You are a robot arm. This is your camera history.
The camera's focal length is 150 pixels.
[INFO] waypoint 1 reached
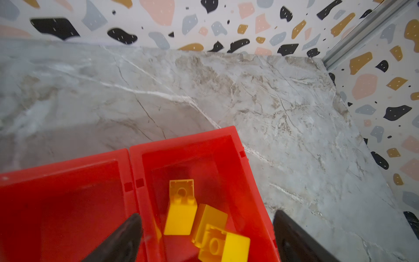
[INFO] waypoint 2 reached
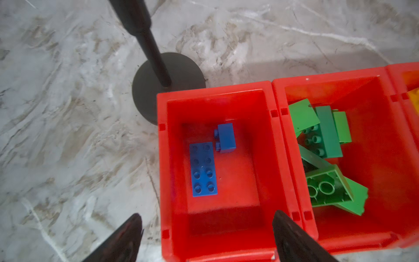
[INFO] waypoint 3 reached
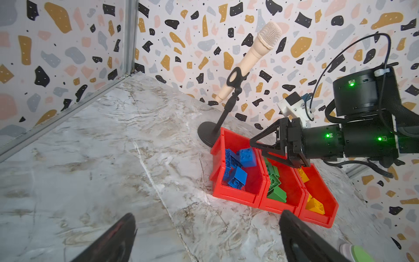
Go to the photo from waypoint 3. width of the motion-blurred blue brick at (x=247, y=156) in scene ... 46 mm.
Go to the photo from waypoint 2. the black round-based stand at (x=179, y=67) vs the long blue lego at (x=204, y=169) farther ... The black round-based stand.
